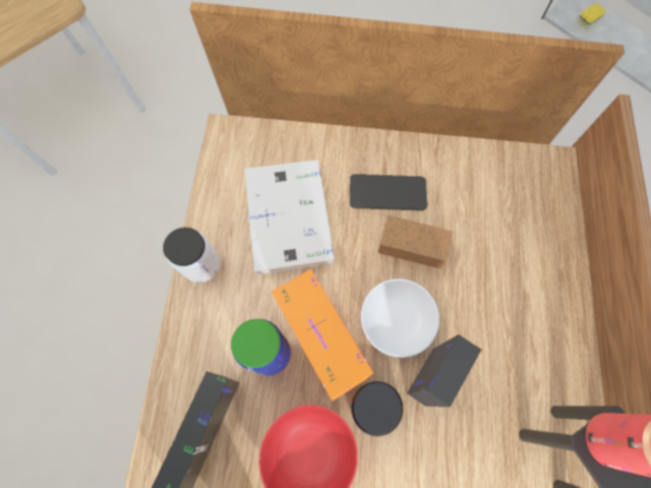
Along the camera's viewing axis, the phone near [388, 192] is 86.9 cm out.
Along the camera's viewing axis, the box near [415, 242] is 78.8 cm out.
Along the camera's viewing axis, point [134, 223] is 156.8 cm out.
